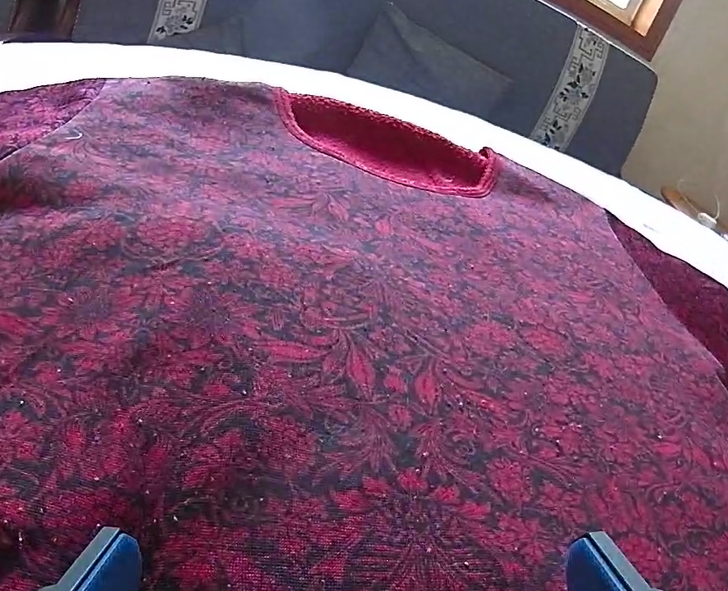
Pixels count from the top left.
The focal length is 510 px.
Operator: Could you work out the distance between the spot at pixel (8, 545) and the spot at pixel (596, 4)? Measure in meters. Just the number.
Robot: 1.739
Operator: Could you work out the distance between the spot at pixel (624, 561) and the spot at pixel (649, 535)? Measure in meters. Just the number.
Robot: 0.075
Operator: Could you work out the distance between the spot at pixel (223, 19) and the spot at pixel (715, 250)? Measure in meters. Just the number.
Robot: 1.128
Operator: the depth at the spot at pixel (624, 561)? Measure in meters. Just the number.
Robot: 0.086
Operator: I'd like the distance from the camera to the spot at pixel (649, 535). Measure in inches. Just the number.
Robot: 5.5
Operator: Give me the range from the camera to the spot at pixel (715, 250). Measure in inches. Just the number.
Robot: 23.4
